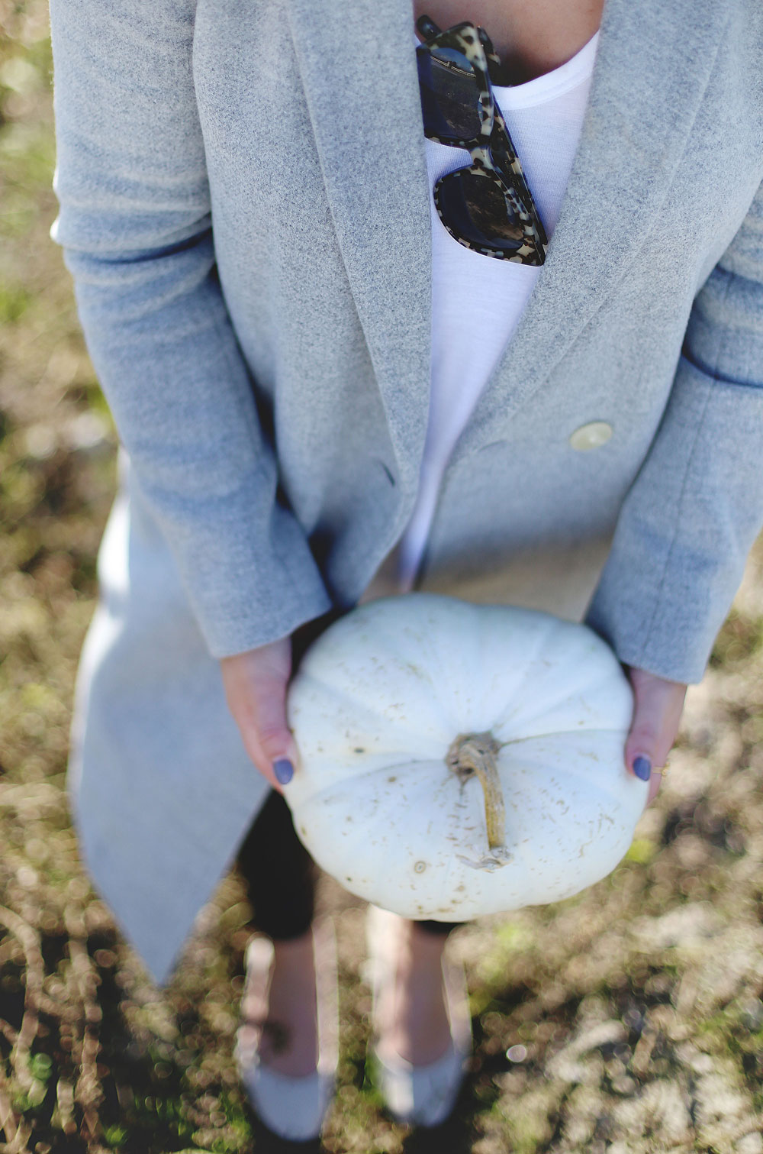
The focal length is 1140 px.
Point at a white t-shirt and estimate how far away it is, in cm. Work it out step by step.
Location: (490, 282)
Opposite edges: (402, 591), (596, 33)
Size in the image = √((596 - 402)² + (591 - 33)²) = 591 px
Actual size ≈ 35.1 cm
Distance = focal length × actual size / size in the image = 1140 × 35.1 / 591 = 67.7 cm
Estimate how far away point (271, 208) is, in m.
0.640
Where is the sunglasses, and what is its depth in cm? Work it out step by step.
Location: (483, 132)
Opposite edges: (428, 16), (508, 259)
Size in the image = √((508 - 428)² + (259 - 16)²) = 256 px
Actual size ≈ 13.9 cm
Distance = focal length × actual size / size in the image = 1140 × 13.9 / 256 = 61.9 cm
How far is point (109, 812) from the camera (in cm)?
101.6
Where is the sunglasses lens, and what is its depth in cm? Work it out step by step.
Location: (449, 94)
Opposite edges: (436, 47), (460, 139)
Size in the image = √((460 - 436)² + (139 - 47)²) = 95 px
Actual size ≈ 5.0 cm
Distance = focal length × actual size / size in the image = 1140 × 5.0 / 95 = 60.0 cm
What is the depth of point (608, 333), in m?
0.689
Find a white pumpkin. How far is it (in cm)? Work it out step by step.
Location: (460, 756)
Opposite edges: (287, 715), (643, 797)
Size in the image = √((643 - 287)² + (797 - 715)²) = 365 px
Actual size ≈ 24.9 cm
Distance = focal length × actual size / size in the image = 1140 × 24.9 / 365 = 77.8 cm
